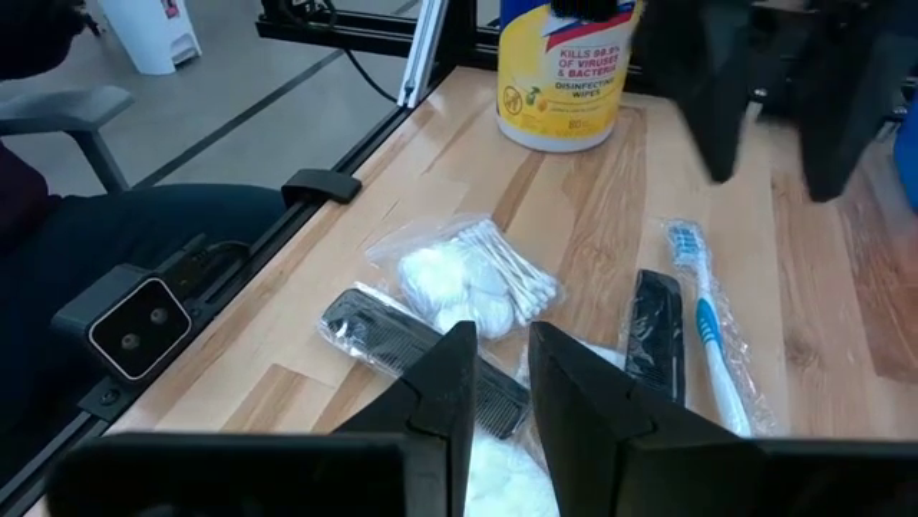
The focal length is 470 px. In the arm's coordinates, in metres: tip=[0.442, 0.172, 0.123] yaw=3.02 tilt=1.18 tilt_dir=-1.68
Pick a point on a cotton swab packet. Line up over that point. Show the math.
Cotton swab packet: pixel (466, 280)
Going straight down, the gripper lands: below the image
Gap right in the image ~ -0.010 m
Gap up in the image ~ 0.124 m
Image right, in the arm's axes = (cos(yaw), sin(yaw)) = (cos(3.02), sin(3.02)) = (-0.993, 0.121)
Image up, in the arm's axes = (-sin(yaw), cos(yaw)) = (-0.121, -0.993)
Move = gap right * image right + gap up * image up = -0.010 * (-0.993, 0.121) + 0.124 * (-0.121, -0.993) = (-0.005, -0.124) m
Target = tip + move = (0.442, 0.172) + (-0.005, -0.124) = (0.437, 0.048) m
Distance to move = sqrt((-0.005)**2 + (-0.124)**2) = 0.124 m
Lined up to begin with (within 0.02 m)? 0.124 >= 0.02, so no
